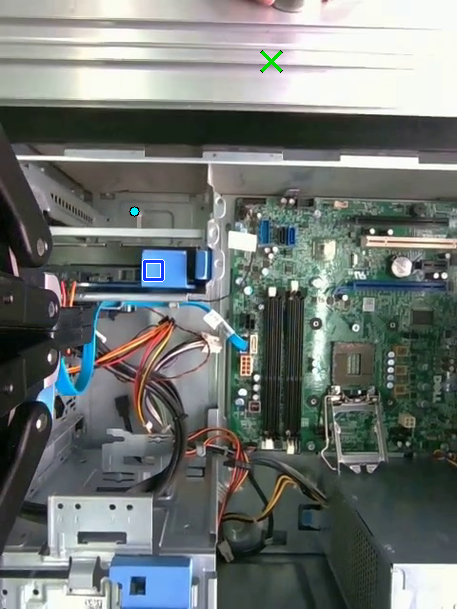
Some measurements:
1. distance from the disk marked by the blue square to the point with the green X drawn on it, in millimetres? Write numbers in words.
Two hundred eighty-eight millimetres.
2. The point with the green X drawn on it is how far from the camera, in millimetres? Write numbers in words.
Three hundred seventy-five millimetres.
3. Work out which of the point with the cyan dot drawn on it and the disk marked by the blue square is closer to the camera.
The disk marked by the blue square.
